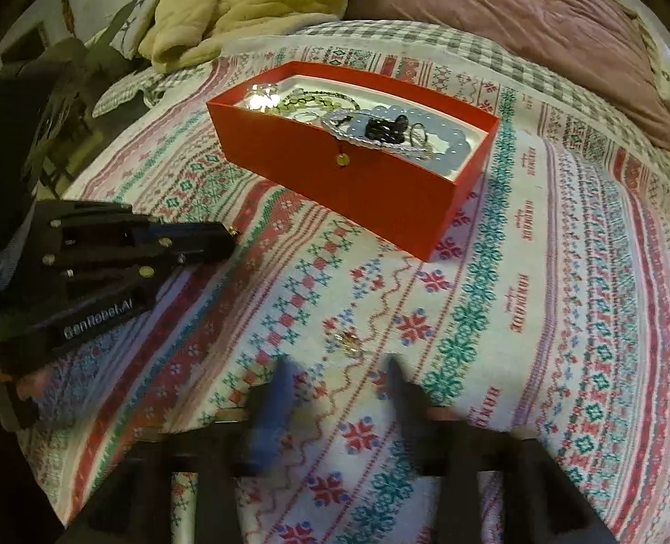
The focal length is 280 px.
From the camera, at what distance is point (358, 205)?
14.6 cm

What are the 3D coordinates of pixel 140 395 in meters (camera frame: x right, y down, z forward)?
(-0.105, 0.064, 0.113)

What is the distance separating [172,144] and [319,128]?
0.204m

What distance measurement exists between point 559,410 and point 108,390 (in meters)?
0.244

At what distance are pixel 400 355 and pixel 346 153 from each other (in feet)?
0.314

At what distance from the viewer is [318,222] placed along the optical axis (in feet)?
0.523

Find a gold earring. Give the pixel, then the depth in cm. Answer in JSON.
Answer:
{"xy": [351, 339], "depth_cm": 12.6}

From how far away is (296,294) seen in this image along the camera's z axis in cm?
13.9

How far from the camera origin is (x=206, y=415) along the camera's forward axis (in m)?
0.109

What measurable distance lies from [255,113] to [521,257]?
0.177 metres

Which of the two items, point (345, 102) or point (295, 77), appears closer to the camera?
point (345, 102)

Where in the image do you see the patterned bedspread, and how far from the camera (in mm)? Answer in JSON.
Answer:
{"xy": [564, 334], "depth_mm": 110}

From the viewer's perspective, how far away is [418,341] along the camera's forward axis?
121 mm

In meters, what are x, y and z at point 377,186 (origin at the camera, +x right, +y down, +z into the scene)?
(0.020, -0.040, 0.128)

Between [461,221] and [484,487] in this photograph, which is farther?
[461,221]

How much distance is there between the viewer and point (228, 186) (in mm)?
183

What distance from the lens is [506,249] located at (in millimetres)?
145

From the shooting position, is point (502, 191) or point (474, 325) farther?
point (502, 191)

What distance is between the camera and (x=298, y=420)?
109mm
